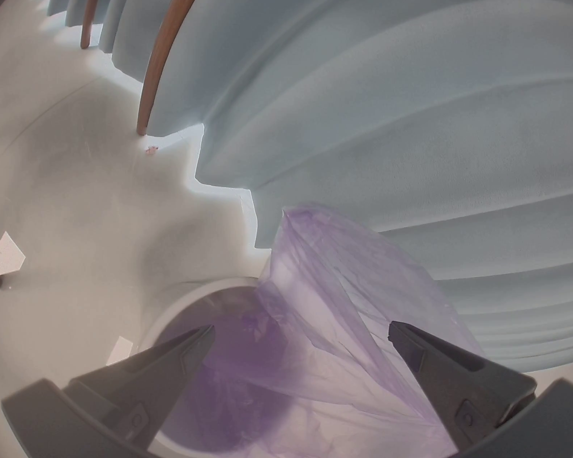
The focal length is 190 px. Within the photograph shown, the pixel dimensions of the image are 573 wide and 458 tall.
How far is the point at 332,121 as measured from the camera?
8.51 inches

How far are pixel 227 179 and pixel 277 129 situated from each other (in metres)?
0.196

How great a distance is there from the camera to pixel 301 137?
25.4 centimetres

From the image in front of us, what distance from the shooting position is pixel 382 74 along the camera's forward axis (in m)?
0.136

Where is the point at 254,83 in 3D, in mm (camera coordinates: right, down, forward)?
(-54, -235, 256)

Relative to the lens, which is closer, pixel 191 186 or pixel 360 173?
pixel 360 173

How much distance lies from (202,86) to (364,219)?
356mm

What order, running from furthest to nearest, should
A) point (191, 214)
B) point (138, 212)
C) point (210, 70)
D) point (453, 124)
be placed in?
point (191, 214), point (138, 212), point (210, 70), point (453, 124)

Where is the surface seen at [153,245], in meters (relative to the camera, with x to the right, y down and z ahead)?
(-0.270, 0.031, 0.334)

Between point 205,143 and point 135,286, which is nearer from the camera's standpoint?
point 135,286

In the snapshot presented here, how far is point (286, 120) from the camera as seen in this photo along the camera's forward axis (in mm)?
222

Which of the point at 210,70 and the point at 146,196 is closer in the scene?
the point at 210,70

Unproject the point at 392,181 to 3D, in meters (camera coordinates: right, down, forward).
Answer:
(0.136, -0.063, 0.215)

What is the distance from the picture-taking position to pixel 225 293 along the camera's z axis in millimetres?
188

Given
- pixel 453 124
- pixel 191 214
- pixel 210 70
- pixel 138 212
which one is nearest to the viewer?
pixel 453 124

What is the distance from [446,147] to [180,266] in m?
0.489

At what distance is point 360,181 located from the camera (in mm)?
252

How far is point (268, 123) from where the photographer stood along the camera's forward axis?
0.230 meters

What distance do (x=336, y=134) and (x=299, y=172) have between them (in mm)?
105

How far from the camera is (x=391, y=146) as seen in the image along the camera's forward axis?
206 mm

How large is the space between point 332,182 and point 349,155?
5.0cm

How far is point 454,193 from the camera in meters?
0.164

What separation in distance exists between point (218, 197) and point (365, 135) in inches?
14.26
